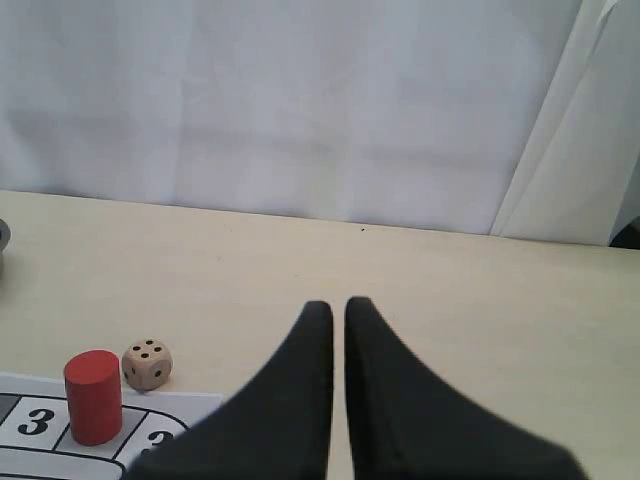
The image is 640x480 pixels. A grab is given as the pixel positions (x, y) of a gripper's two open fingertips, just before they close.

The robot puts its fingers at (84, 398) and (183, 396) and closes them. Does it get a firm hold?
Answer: No

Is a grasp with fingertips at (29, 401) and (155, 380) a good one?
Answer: Yes

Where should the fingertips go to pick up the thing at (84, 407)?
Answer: [[49, 410], [137, 391]]

